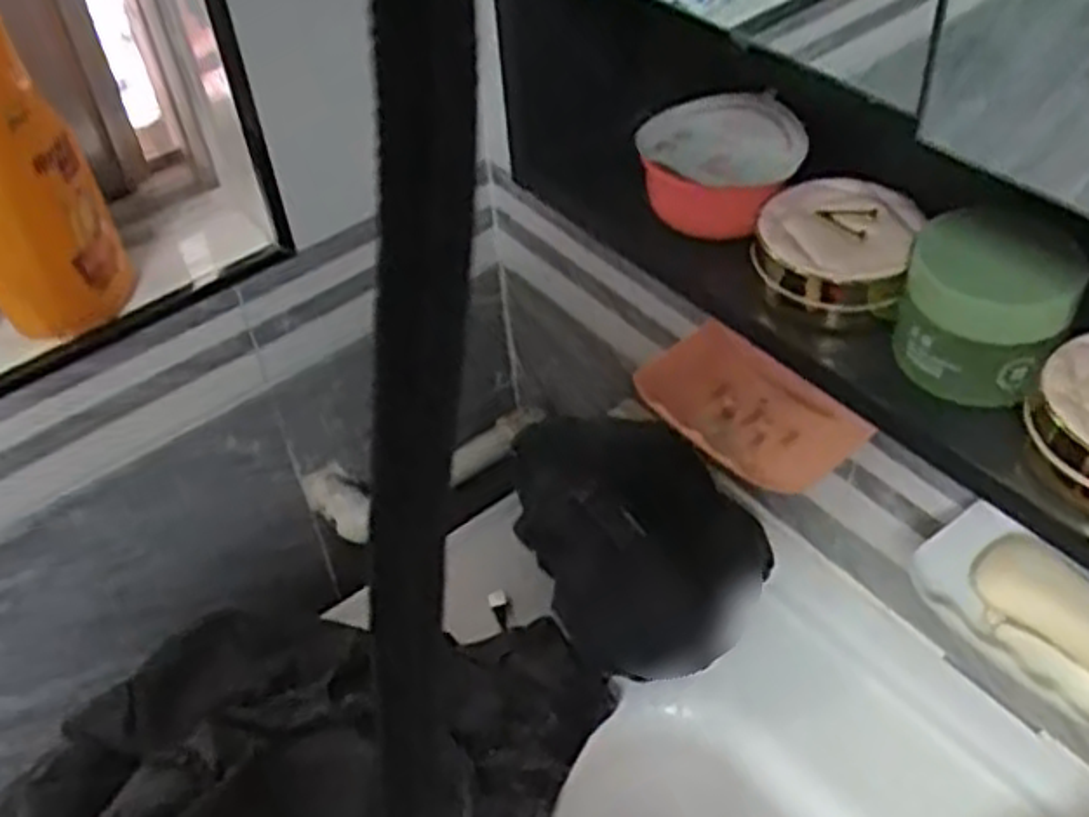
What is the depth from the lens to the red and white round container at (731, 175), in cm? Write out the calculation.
Opposite edges: (635, 146), (808, 146)
True span parallel to the image plane: about 8.5 cm
Span in pixels = 808 - 635 = 173 px
Focal length: about 1070 px
Distance = focal length * true span / span in pixels = 1070 * 8.5 / 173 = 52.6 cm
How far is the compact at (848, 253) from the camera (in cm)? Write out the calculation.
Opposite edges: (750, 244), (913, 244)
True span parallel to the image plane: about 7.3 cm
Span in pixels = 913 - 750 = 163 px
Distance = focal length * true span / span in pixels = 1070 * 7.3 / 163 = 47.9 cm
